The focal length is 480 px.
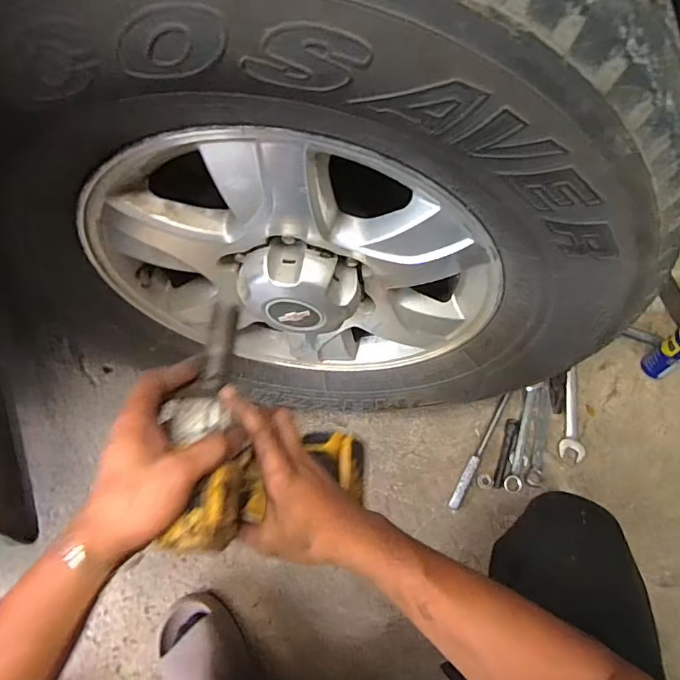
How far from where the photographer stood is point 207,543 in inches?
13.92

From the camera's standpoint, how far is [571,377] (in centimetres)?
87.4

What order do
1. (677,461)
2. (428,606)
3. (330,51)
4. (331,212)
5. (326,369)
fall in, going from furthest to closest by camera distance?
(677,461), (326,369), (331,212), (428,606), (330,51)

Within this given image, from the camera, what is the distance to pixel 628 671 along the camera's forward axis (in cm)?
32.2

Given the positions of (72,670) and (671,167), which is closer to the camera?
(671,167)

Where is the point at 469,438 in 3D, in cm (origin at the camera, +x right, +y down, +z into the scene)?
(24.3, 18.3, 86.4)

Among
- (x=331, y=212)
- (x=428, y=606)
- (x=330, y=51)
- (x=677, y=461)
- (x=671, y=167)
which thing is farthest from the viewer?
(x=677, y=461)

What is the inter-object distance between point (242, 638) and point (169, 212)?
0.644 meters

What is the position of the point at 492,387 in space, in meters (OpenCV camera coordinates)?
(0.212, 0.066, 0.642)

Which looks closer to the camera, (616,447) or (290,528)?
(290,528)

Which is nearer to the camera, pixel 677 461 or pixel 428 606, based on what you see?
pixel 428 606

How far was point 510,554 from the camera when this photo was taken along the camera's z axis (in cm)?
53.8

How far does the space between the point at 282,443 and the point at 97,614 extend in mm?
631

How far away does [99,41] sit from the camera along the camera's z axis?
0.888 ft

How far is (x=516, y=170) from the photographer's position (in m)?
0.308

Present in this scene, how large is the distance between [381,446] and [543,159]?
66.1cm

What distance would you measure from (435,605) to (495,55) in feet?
1.243

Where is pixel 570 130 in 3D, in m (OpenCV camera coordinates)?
(0.137, -0.123, 0.281)

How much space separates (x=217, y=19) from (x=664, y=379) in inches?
37.27

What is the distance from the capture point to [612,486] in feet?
2.662

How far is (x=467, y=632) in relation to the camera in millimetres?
361

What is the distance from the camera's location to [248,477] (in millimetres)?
414

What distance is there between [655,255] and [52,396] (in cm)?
102.0
